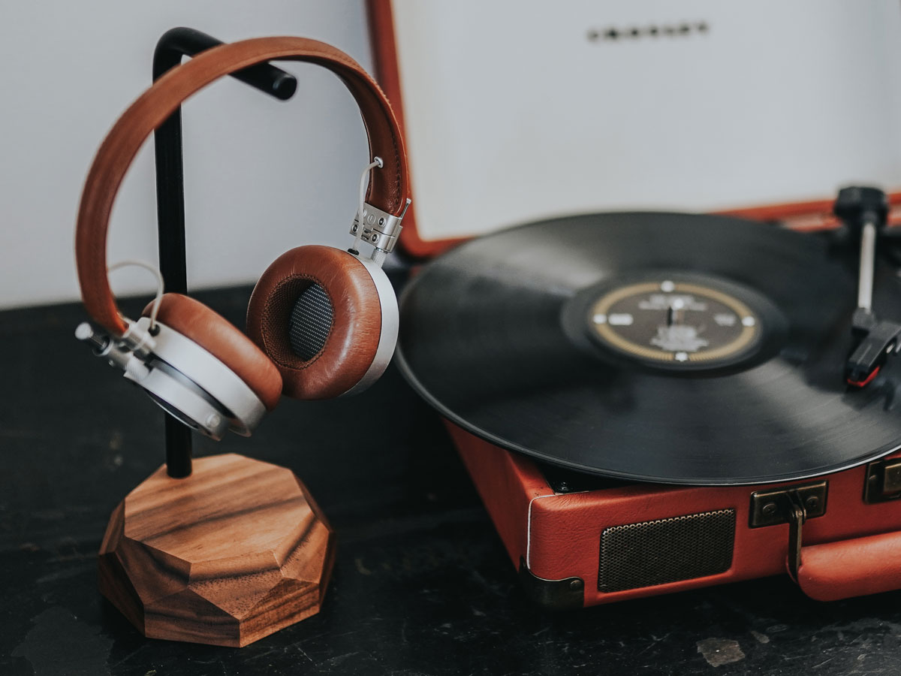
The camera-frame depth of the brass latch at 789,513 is 29.2 in.
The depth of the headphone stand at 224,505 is 29.3 in.
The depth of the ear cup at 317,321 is 27.5 in.
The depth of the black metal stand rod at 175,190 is 28.2 in.
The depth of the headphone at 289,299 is 27.8 in.
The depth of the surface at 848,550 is 29.4 in.
